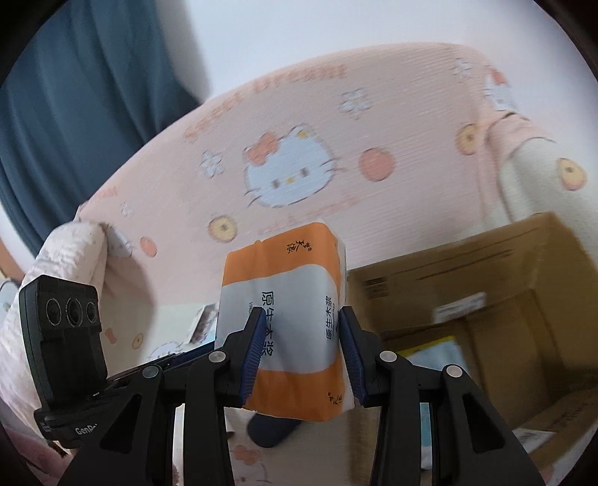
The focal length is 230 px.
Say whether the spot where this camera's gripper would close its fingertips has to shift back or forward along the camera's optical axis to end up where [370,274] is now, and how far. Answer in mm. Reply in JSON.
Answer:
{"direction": "forward", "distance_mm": 95}

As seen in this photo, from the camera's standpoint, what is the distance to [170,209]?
0.476 metres

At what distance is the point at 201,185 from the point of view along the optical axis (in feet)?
1.452

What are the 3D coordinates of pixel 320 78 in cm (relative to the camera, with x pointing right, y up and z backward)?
(3.7, 30.8, -32.0)

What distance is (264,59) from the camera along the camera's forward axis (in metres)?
0.341

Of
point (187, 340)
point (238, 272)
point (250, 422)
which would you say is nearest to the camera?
point (238, 272)

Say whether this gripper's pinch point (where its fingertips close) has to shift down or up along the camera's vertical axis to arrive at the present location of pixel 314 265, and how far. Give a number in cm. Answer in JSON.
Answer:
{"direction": "up", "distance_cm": 2.9}

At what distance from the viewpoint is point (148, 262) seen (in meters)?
0.562

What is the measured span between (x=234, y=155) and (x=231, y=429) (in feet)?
1.692

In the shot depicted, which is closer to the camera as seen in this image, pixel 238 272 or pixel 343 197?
pixel 238 272

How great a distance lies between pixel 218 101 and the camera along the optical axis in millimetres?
355

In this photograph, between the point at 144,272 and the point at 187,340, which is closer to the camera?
the point at 187,340

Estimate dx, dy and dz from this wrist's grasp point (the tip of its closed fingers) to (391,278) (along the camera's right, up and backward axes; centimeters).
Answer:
(9.4, 0.9, -9.4)

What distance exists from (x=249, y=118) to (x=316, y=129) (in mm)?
127

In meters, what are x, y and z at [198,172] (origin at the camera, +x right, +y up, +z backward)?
(-0.213, 0.168, -0.428)

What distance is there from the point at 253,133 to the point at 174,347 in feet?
1.738

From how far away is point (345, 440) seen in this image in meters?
0.243

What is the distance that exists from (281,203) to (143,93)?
472 mm

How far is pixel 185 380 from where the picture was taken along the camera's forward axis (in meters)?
0.065

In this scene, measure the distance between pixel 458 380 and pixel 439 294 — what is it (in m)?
0.205

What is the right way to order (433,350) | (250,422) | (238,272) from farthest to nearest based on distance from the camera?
(250,422) → (433,350) → (238,272)

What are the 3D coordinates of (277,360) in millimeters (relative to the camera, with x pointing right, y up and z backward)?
(-11, -55, -107)

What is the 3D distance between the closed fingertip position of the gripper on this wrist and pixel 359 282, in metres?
0.119

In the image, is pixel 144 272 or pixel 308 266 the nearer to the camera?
pixel 308 266

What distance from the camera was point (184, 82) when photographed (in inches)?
14.66

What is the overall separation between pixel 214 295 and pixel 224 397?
52.6cm

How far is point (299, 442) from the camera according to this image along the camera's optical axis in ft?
0.856
